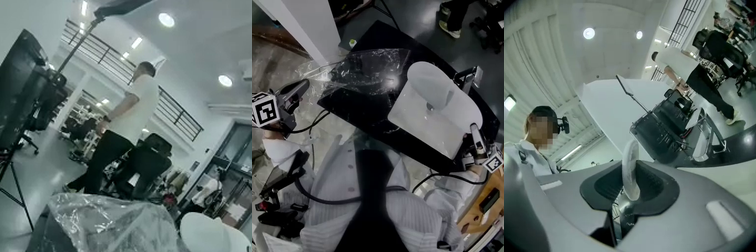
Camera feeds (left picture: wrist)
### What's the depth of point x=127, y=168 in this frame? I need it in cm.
201.4 cm

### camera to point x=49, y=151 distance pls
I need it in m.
2.854 m

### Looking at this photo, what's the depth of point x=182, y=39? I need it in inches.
228.0 in

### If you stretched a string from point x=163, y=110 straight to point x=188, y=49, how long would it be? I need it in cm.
238.4 cm

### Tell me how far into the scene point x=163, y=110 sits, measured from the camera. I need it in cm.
678.7 cm

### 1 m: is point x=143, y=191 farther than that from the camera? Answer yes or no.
yes

